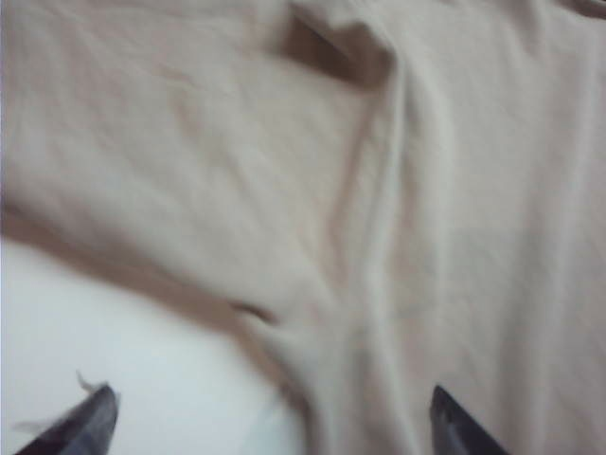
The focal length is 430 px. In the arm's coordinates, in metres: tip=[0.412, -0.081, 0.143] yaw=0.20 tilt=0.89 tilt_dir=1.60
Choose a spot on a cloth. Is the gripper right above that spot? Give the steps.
Cloth: pixel (373, 172)
Where the gripper would land: (239, 397)
Offset right in the picture ≈ 0.063 m
Offset up in the picture ≈ 0.117 m
Picture right, in the arm's axes = (cos(yaw), sin(yaw)) = (cos(0.20), sin(0.20)) = (0.980, 0.199)
Picture up, in the arm's axes = (-sin(yaw), cos(yaw)) = (-0.199, 0.980)
Move = offset right × picture right + offset up × picture up = 0.063 × (0.980, 0.199) + 0.117 × (-0.199, 0.980) = (0.038, 0.127) m
Target = tip + move = (0.412, -0.081) + (0.038, 0.127) = (0.450, 0.046) m
Distance to move = √(0.038² + 0.127²) = 0.133 m
Lined up (within 0.02 m)? 0.133 ≥ 0.02, so no
